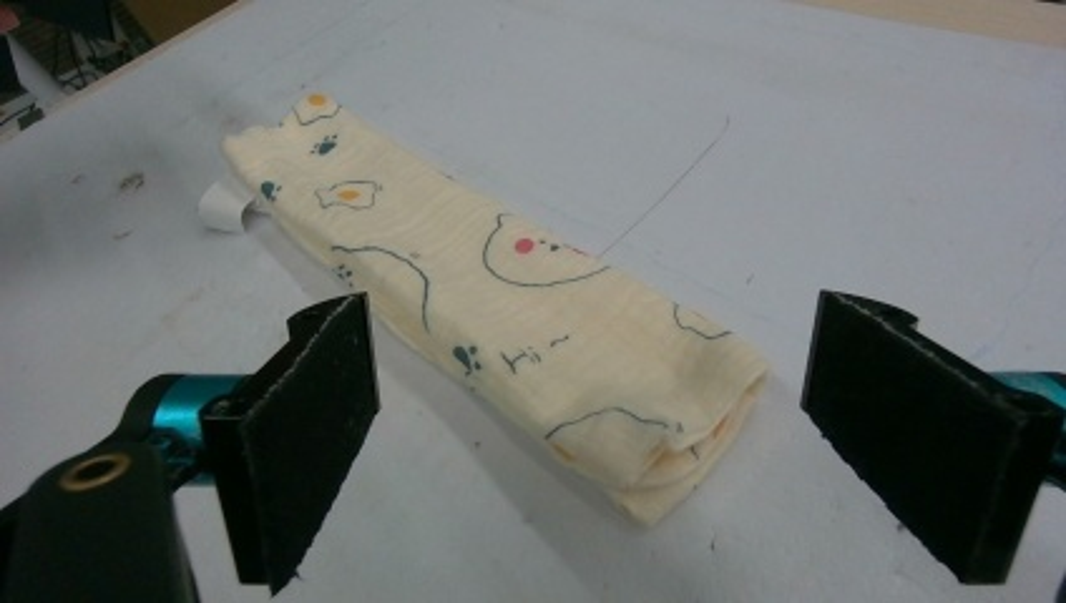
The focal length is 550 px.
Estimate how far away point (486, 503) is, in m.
0.178
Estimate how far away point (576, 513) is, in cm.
17.0
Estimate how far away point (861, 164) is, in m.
0.233
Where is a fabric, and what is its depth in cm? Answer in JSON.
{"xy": [624, 378], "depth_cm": 17.5}
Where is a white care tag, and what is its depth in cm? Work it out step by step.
Location: (227, 199)
Opposite edges: (214, 227), (238, 185)
Size in pixels = sqrt((238 - 214)^2 + (227 - 185)^2) = 48 px
Physical size: about 2.6 cm
Distance = focal length * physical size / size in pixels = 550 * 2.6 / 48 = 29.8 cm
